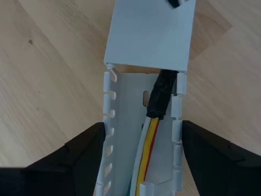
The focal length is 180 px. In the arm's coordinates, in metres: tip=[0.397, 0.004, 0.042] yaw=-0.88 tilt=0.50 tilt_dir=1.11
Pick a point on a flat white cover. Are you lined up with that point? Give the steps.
Flat white cover: at (148, 32)
Where the gripper would land: (142, 129)
Gap right in the picture ≈ 0.007 m
Gap up in the picture ≈ 0.057 m
Picture right, in the arm's axes = (cos(yaw), sin(yaw)) = (cos(-0.88), sin(-0.88)) = (0.637, -0.771)
Picture up, in the arm's axes = (-sin(yaw), cos(yaw)) = (0.771, 0.637)
Move = gap right × picture right + gap up × picture up = 0.007 × (0.637, -0.771) + 0.057 × (0.771, 0.637) = (0.048, 0.031) m
New position = tip + move = (0.397, 0.004) + (0.048, 0.031) = (0.445, 0.035) m
Distance to move = √(0.048² + 0.031²) = 0.057 m
Lined up (within 0.02 m)? 0.057 ≥ 0.02, so no
